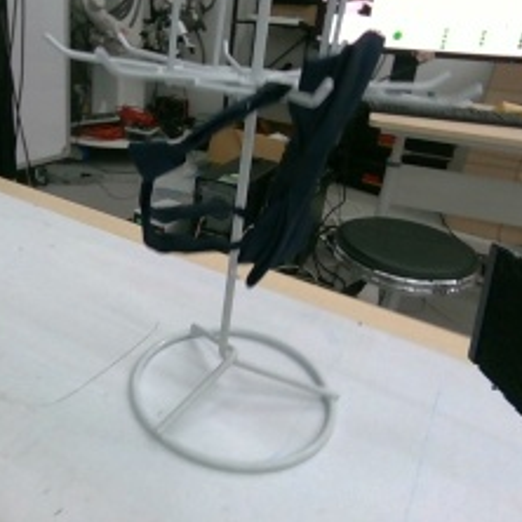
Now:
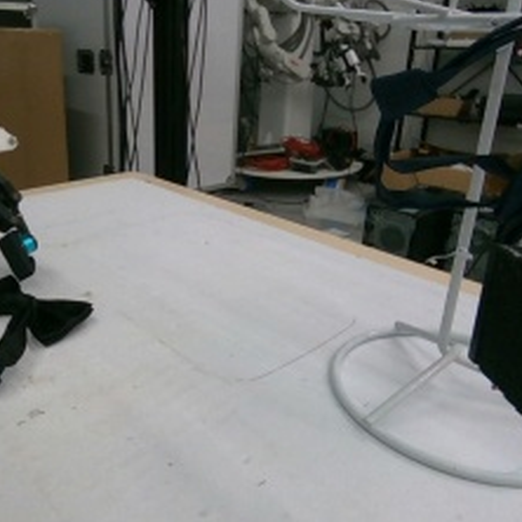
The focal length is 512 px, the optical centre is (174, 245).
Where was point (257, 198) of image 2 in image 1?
[94, 168]
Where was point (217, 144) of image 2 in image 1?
[49, 114]
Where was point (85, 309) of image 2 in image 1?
out of view
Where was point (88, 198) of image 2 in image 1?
out of view
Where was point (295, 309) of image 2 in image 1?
[103, 318]
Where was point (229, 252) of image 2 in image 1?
[43, 259]
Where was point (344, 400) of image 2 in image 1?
[140, 412]
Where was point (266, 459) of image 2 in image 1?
[65, 486]
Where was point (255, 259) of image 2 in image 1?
[68, 265]
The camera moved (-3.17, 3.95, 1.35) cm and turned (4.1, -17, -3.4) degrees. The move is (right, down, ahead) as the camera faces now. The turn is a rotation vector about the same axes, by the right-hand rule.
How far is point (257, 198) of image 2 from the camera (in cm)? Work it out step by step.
Match in image 1: (94, 168)
Lens distortion: small
With the camera's turn undone = (94, 168) rotated by (-4.1, 17, 3.4) degrees = (251, 205)
Disparity in y = 205 - 198 = 7 px, too small to triangulate
Depth by eye ~ 294.5 cm
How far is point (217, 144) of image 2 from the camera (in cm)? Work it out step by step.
Match in image 1: (49, 114)
Lens distortion: small
With the camera's turn undone = (49, 114) rotated by (-4.1, 17, 3.4) degrees = (211, 153)
Disparity in y = 153 - 144 = 9 px, too small to triangulate
Depth by eye ~ 277.5 cm
